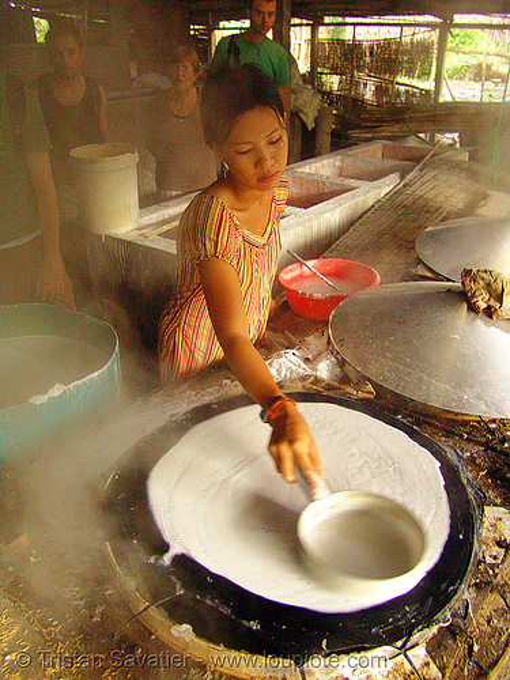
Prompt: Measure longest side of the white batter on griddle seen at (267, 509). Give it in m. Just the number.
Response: 0.57

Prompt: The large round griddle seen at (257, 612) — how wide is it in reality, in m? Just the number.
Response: 0.61

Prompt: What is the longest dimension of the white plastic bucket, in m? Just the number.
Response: 0.33

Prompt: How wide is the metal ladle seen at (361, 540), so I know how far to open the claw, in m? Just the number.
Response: 0.18

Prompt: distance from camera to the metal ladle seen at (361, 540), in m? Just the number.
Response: 1.27

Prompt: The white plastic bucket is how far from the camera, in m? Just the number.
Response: 2.59

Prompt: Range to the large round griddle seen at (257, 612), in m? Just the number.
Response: 1.17

